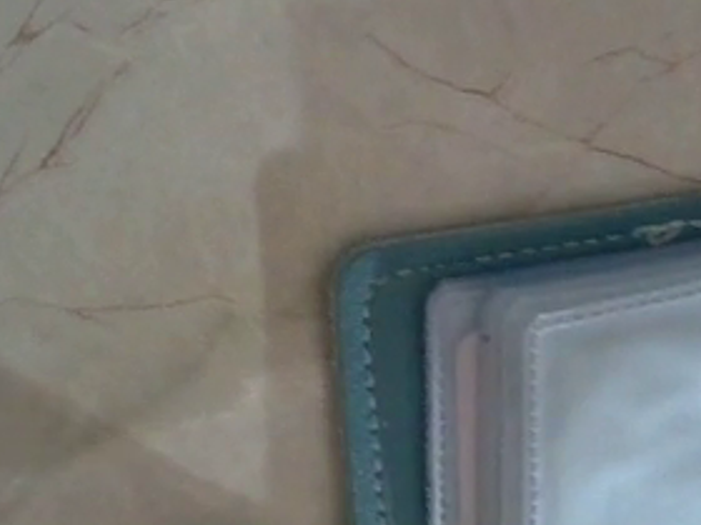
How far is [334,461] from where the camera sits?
0.408 feet

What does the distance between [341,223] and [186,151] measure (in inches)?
0.76

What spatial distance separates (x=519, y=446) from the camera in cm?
11.7

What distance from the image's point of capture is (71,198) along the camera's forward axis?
0.105m

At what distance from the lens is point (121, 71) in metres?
0.102

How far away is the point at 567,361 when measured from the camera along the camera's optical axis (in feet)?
0.374

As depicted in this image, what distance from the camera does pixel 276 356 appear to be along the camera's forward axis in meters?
0.117

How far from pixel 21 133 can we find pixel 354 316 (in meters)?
0.040

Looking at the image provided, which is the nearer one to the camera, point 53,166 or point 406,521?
point 53,166

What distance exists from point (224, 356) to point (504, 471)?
3.7 centimetres

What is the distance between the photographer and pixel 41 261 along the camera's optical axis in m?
0.106

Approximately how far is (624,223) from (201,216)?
0.169ft

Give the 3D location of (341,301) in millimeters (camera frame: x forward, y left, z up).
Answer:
(114, 1, -5)

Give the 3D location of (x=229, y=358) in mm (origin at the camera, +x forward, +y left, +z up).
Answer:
(115, 14, -11)

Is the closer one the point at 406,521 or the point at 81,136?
the point at 81,136

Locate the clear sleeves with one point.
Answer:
(689,466)

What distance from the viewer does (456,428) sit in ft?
0.388
